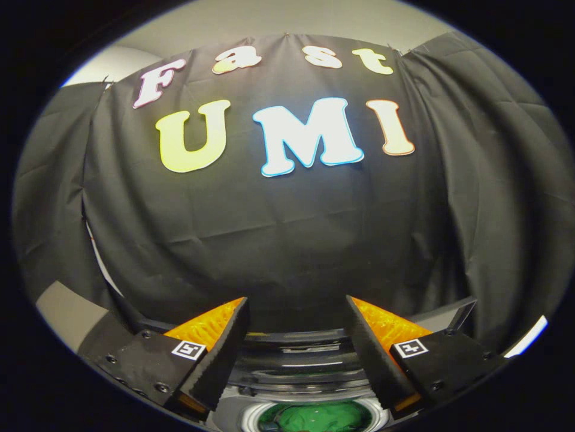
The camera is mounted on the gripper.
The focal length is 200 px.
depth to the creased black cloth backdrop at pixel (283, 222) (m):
0.675
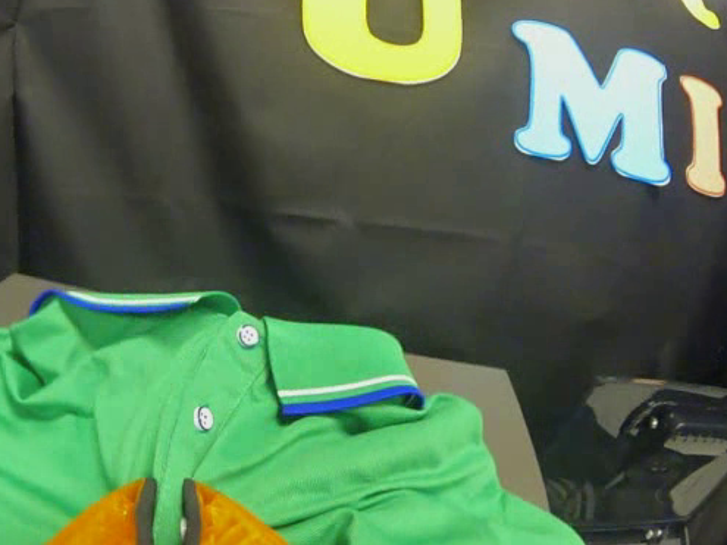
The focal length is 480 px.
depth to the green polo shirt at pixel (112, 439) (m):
0.152
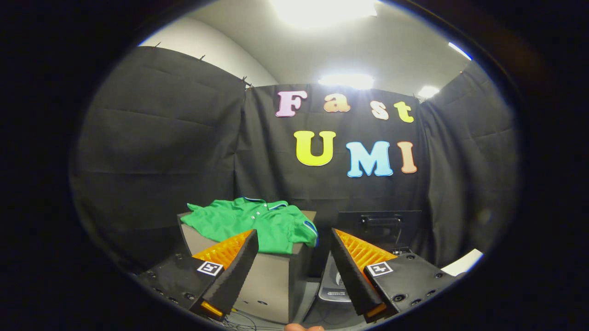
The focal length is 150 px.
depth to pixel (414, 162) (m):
0.976
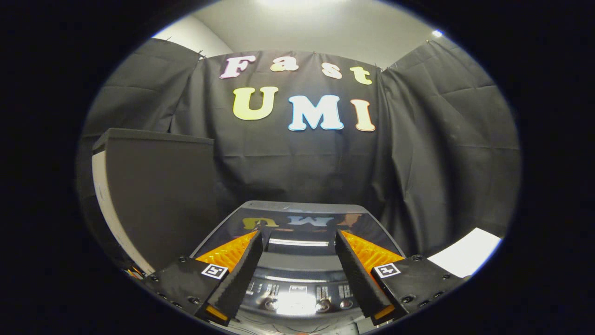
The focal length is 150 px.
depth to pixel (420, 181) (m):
0.600
